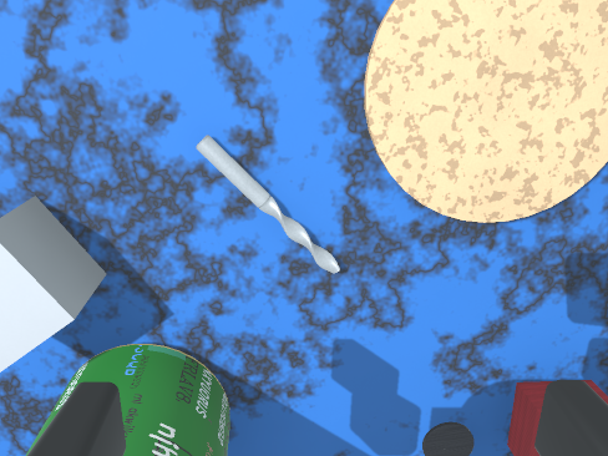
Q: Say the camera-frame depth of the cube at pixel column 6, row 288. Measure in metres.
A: About 0.161 m from the camera.
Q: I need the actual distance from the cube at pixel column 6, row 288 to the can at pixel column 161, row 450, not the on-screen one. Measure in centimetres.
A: Approximately 6.6 cm.
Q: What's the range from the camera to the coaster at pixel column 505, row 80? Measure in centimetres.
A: 18.5 cm from the camera.
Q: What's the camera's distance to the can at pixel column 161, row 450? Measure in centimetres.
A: Approximately 15.7 cm.
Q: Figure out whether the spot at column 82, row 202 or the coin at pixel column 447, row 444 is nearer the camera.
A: The spot at column 82, row 202 is nearer the lens.
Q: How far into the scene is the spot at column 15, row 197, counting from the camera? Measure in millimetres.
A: The camera is 190 mm from the spot at column 15, row 197.
